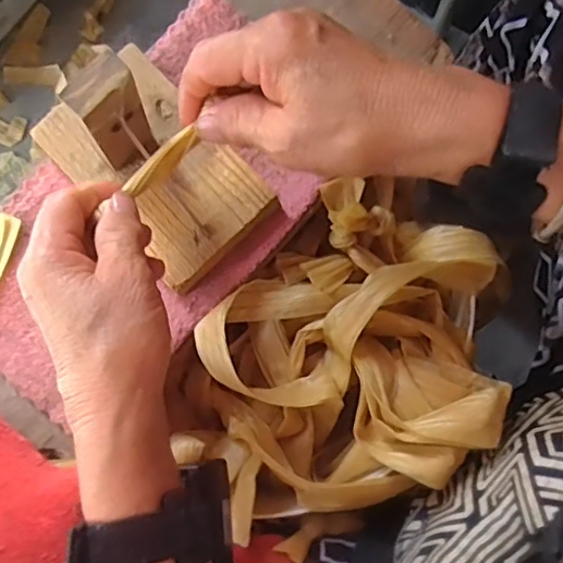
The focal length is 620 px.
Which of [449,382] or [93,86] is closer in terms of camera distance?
[93,86]

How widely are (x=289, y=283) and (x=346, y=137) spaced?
0.159m

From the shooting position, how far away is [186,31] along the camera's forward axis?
43.6cm

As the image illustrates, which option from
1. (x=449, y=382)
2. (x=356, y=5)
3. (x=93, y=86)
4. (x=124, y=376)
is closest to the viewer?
(x=124, y=376)

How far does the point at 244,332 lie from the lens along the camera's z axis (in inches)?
17.92

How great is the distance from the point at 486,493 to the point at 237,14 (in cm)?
34.6

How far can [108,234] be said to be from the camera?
12.03 inches

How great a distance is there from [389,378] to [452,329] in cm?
5.9

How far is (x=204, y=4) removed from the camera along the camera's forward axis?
17.18 inches

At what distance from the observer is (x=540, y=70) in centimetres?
39.2

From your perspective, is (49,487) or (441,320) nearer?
(49,487)

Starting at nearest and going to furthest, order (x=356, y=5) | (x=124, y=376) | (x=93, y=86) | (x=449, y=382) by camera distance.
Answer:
(x=124, y=376), (x=93, y=86), (x=449, y=382), (x=356, y=5)

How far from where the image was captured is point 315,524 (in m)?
0.419

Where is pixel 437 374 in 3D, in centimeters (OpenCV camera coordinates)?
(10.2, 6.1, 40.6)

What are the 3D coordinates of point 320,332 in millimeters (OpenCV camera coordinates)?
(26, 35, 423)

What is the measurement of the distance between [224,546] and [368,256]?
21.6 cm

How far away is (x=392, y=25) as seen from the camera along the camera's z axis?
0.441 meters

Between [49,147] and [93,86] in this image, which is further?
[49,147]

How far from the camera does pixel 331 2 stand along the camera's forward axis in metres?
0.444

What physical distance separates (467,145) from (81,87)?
17.9 centimetres

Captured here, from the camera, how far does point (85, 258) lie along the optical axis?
11.73 inches

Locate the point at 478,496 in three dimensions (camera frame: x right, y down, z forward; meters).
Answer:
(0.117, 0.127, 0.362)

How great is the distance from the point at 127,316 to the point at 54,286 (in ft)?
0.120
